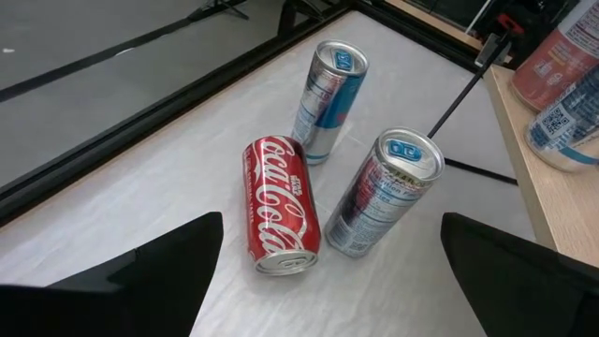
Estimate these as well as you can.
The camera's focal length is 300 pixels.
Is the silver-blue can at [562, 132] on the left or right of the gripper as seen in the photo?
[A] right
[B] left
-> A
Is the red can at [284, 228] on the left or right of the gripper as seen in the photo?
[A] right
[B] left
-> B
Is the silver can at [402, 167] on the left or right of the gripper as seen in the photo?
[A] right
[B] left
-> A
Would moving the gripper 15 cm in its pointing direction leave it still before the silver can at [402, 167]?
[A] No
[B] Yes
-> A
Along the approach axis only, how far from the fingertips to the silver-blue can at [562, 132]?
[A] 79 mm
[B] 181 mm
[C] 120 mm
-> C
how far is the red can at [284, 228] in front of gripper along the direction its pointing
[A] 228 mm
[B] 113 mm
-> B
